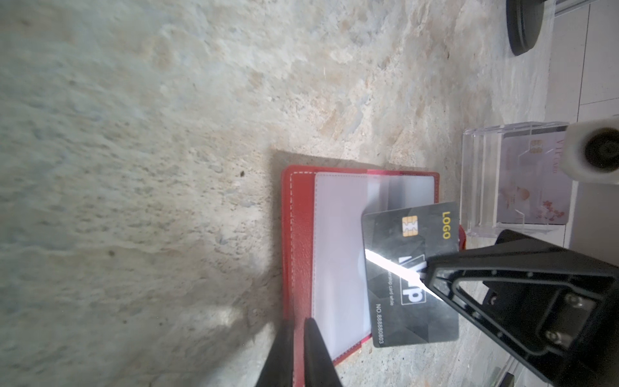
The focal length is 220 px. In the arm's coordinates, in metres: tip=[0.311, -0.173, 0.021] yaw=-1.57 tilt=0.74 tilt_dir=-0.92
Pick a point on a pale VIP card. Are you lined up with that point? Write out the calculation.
Pale VIP card: pixel (534, 183)
Going straight down, the gripper lands at: (287, 320)
Error right in the picture ≈ 0.267 m
Error up in the picture ≈ 0.064 m
Picture right, in the arm's axes = (cos(yaw), sin(yaw)) = (cos(-1.57), sin(-1.57)) = (0.001, -1.000)
Picture up, in the arm's axes = (-sin(yaw), cos(yaw)) = (1.000, 0.001)
Move = error right × picture right + error up × picture up = 0.267 × (0.001, -1.000) + 0.064 × (1.000, 0.001) = (0.064, -0.267) m
New position = tip + move = (0.311, -0.173) + (0.064, -0.267) = (0.375, -0.440) m
Length of the move = √(0.064² + (-0.267)²) = 0.275 m
Lined up (within 0.02 m)? 0.275 ≥ 0.02, so no
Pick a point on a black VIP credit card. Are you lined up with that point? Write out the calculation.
Black VIP credit card: pixel (407, 235)
Going straight down, the gripper lands at: (287, 320)
Error right in the picture ≈ 0.075 m
Error up in the picture ≈ 0.031 m
Picture right, in the arm's axes = (cos(yaw), sin(yaw)) = (cos(-1.57), sin(-1.57)) = (0.001, -1.000)
Picture up, in the arm's axes = (-sin(yaw), cos(yaw)) = (1.000, 0.001)
Move = error right × picture right + error up × picture up = 0.075 × (0.001, -1.000) + 0.031 × (1.000, 0.001) = (0.031, -0.075) m
New position = tip + move = (0.311, -0.173) + (0.031, -0.075) = (0.342, -0.248) m
Length of the move = √(0.031² + (-0.075)²) = 0.081 m
Lined up (within 0.02 m)? 0.081 ≥ 0.02, so no
